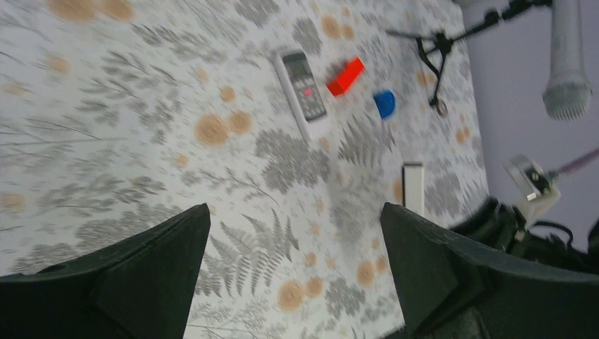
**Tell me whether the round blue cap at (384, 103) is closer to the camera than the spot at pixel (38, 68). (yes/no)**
no

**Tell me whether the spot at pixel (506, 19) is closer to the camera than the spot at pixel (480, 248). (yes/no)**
no

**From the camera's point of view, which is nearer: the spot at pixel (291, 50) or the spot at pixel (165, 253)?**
the spot at pixel (165, 253)

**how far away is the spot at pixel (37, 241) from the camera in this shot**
0.264 metres

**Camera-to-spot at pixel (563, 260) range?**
0.312 metres

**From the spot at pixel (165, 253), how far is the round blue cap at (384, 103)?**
0.516 metres

